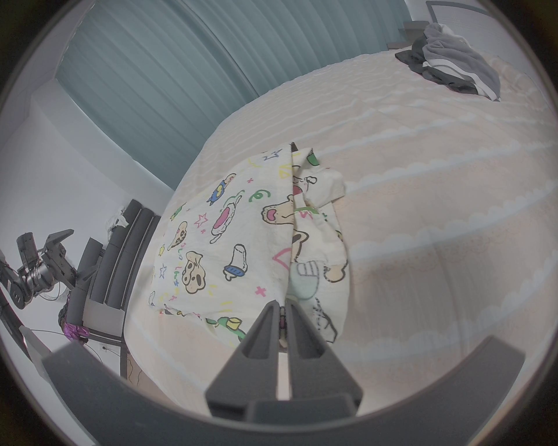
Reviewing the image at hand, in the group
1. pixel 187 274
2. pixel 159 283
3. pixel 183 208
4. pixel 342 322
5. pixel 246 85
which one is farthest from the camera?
pixel 246 85

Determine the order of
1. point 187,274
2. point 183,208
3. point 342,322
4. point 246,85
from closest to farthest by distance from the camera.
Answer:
point 342,322, point 187,274, point 183,208, point 246,85

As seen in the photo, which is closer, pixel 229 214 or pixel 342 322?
pixel 342 322

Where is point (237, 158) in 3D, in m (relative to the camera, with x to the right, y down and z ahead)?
(-0.107, -0.168, 0.362)

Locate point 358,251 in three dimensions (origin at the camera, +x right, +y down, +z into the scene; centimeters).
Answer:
(6.7, 2.3, 11.7)

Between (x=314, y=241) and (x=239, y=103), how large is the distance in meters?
1.521

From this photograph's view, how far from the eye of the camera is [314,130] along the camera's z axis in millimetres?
253

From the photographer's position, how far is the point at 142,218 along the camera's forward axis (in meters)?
1.410

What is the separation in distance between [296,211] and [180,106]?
5.679ft

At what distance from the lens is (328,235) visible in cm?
11.9

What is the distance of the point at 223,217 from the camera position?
16.1 centimetres

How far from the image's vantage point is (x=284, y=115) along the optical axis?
0.382 metres

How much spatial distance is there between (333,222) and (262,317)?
0.106 m

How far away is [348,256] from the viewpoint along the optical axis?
0.119m

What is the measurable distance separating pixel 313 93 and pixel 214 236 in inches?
21.02

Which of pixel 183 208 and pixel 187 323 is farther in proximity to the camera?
pixel 183 208

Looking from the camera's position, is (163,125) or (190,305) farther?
(163,125)

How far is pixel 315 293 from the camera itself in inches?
3.63

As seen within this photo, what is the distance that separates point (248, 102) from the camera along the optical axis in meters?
1.099

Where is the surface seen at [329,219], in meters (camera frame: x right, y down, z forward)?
(0.050, -0.003, 0.143)

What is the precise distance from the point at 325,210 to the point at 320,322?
0.104 m

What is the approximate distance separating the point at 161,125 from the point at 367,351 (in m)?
2.032

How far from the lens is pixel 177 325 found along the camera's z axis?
0.542ft
